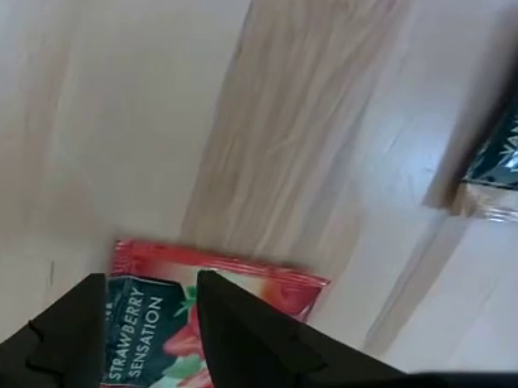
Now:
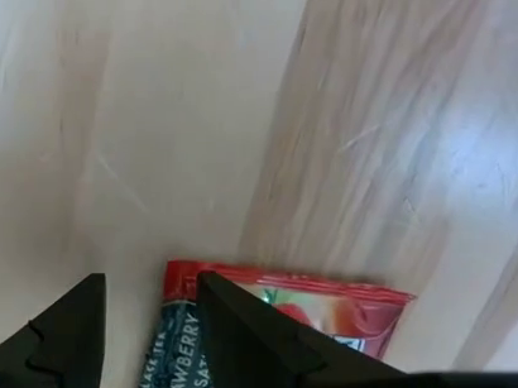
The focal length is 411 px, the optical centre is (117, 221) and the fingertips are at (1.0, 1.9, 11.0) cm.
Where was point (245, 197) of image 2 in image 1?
[187, 189]
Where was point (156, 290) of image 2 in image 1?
[104, 265]
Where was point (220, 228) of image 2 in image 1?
[164, 214]
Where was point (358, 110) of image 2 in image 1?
[286, 118]
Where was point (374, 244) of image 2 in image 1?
[298, 235]
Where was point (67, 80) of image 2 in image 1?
[34, 75]
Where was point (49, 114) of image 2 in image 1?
[17, 106]
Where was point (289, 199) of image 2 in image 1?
[226, 192]
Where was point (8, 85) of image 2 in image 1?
out of view
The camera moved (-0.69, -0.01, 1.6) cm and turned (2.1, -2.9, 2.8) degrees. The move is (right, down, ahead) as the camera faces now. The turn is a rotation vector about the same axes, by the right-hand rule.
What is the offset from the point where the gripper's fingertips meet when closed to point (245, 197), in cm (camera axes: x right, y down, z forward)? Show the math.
Match in image 1: (187, 189)
Lens distortion: small
Corrected for the turn = (187, 189) rotated by (-2.1, 2.9, -2.8) degrees = (207, 200)
Shift in x = 207 - 245 = -38 px
Pixels from centre = 207 - 117 = 90 px
Depth = (focal length * move right - pixels from centre * move ahead) / shift = (411 * (-0.69) - 90 * 1.6) / (-38) = (-283.59 - 144) / (-38) = -427.59 / (-38) = 11.3 cm
Right of the camera = (x - centre x) * depth / focal length = (245 - 117) * 11.3 / 411 = 3.5 cm
Down from the camera = (y - centre y) * depth / focal length = (197 - 221) * 11.3 / 411 = -0.7 cm
Offset = (right, down, depth) - fingertips = (3.5, -0.7, 11.3) - (1.0, 1.9, 11.0) = (2.5, -2.6, 0.3) cm
Between the fingers? no
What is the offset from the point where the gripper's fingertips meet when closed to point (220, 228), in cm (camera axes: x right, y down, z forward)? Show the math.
Match in image 1: (164, 214)
Lens distortion: small
Corrected for the turn = (164, 214) rotated by (-2.1, 2.9, -2.8) degrees = (185, 226)
Shift in x = 185 - 220 = -35 px
Pixels from centre = 185 - 117 = 68 px
Depth = (focal length * move right - pixels from centre * move ahead) / shift = (411 * (-0.69) - 68 * 1.6) / (-35) = (-283.59 - 108.8) / (-35) = -392.39 / (-35) = 11.2 cm
Right of the camera = (x - centre x) * depth / focal length = (220 - 117) * 11.2 / 411 = 2.8 cm
Down from the camera = (y - centre y) * depth / focal length = (228 - 221) * 11.2 / 411 = 0.2 cm
Offset = (right, down, depth) - fingertips = (2.8, 0.2, 11.2) - (1.0, 1.9, 11.0) = (1.8, -1.7, 0.2) cm
Between the fingers? maybe
